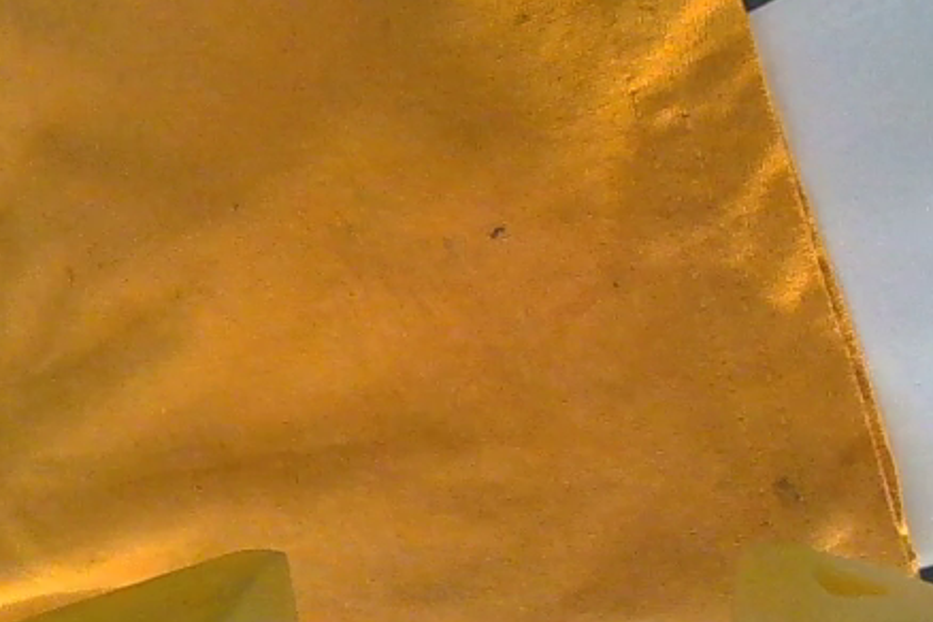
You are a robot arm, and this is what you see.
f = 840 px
> How far do the arm's fingertips sit from the cloth located at [307, 190]? In millimeters, please. Number only.
99
